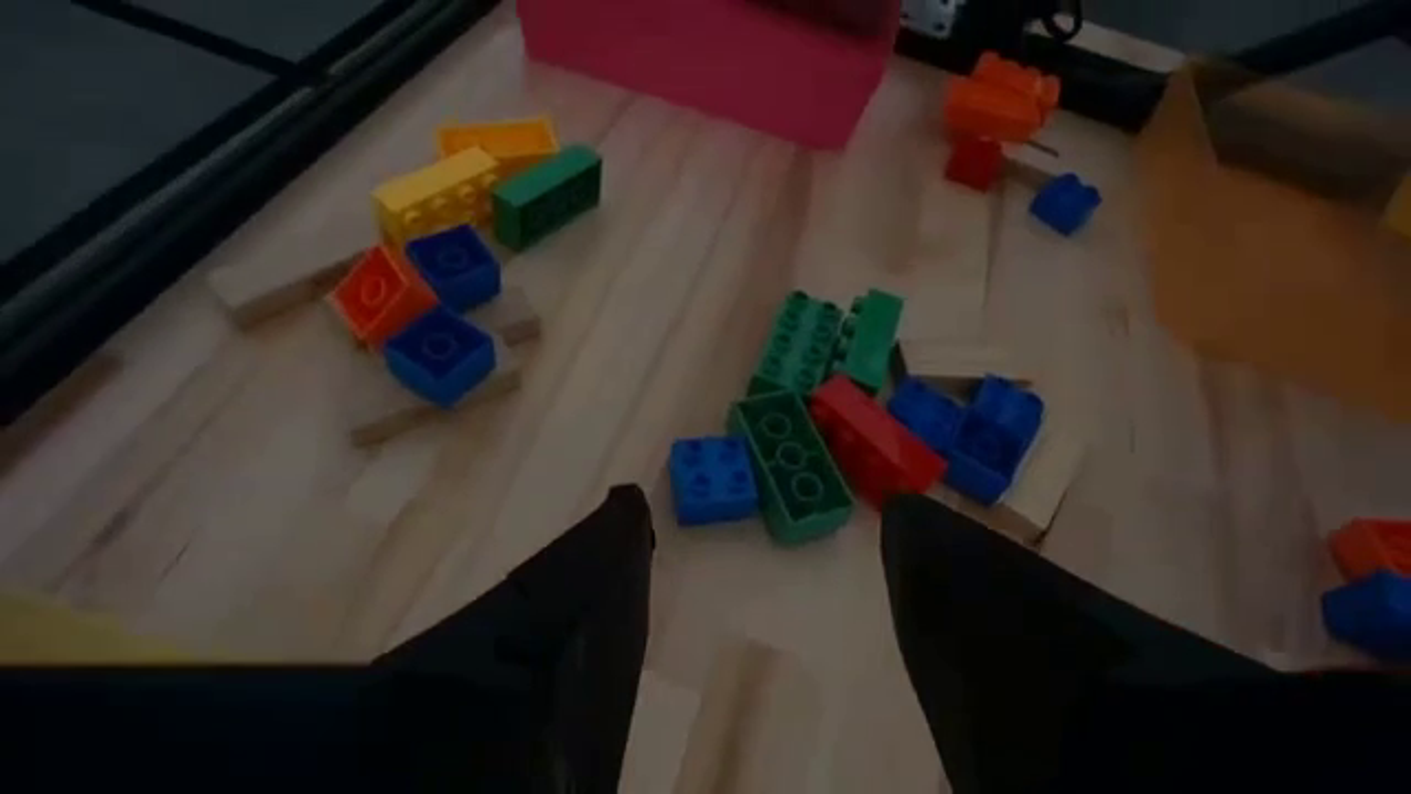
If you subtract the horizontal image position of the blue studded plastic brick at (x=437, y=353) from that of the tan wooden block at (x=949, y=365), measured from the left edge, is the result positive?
yes
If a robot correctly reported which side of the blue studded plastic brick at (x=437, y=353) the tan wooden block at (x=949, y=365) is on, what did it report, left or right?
right
